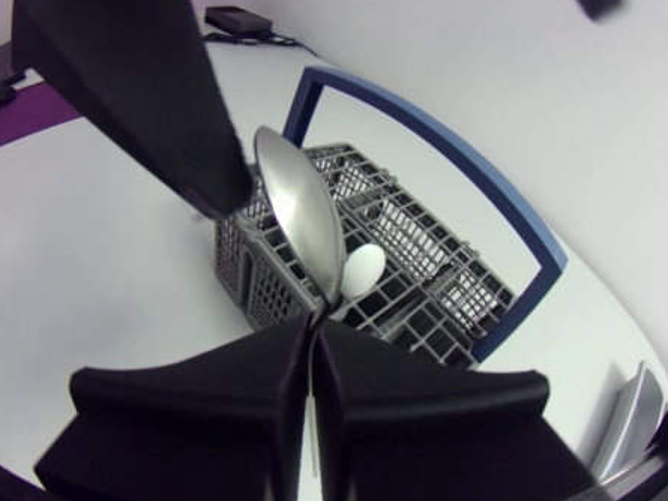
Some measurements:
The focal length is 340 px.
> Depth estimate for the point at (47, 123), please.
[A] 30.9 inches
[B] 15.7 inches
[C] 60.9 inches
B
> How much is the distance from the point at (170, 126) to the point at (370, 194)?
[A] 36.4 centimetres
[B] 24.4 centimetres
B
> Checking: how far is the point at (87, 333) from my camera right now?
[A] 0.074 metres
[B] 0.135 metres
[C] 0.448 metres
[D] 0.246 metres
D
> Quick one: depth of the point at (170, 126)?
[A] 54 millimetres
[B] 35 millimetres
A
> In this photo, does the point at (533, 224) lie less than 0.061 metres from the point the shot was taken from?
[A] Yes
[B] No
B
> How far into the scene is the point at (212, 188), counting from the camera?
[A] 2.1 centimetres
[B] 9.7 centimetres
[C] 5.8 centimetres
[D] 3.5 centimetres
C
